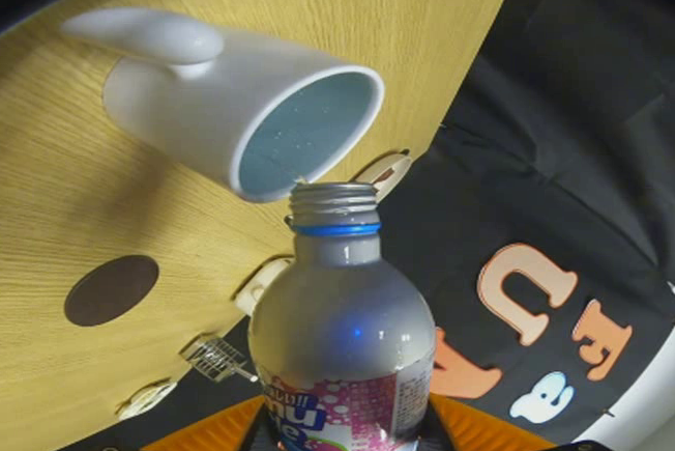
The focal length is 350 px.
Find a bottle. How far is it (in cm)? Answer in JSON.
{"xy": [342, 337], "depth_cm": 9.2}
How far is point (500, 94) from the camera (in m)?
0.77
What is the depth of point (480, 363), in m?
0.83
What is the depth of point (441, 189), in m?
0.97
